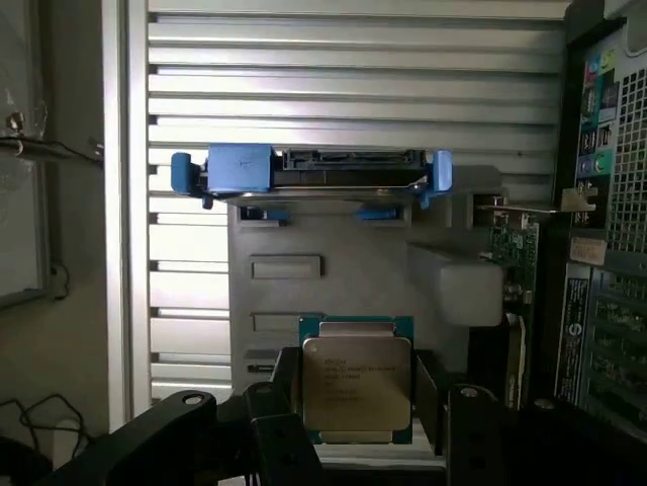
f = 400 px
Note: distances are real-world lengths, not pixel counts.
Distance (the spot at pixel 209,207, the spot at pixel 399,436): 133 millimeters
distance camera to the spot at pixel 109,159: 324 millimeters
the spot at pixel 245,118 depth value: 322 millimeters
measured depth of the spot at pixel 399,436: 139 millimeters
depth of the spot at pixel 623,291: 264 millimeters
the spot at pixel 243,225 distance from viewpoint: 281 millimeters
the spot at pixel 572,381 distance from viewpoint: 311 millimeters
depth of the spot at pixel 209,207: 197 millimeters
